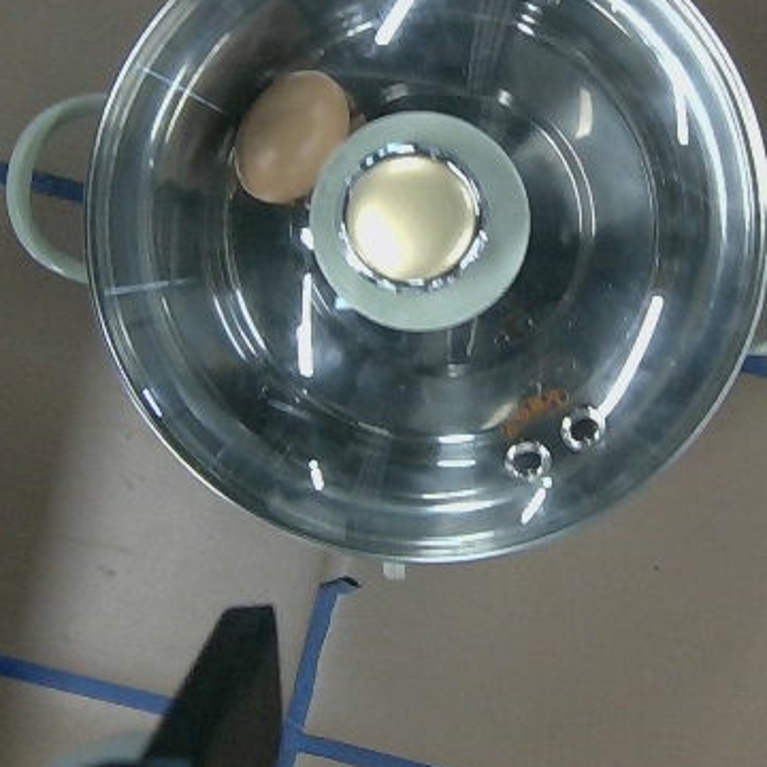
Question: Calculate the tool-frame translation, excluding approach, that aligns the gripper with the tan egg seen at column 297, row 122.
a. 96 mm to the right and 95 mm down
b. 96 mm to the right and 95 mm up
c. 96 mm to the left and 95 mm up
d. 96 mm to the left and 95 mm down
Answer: c.

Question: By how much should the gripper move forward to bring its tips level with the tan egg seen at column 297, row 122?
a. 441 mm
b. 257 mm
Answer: b.

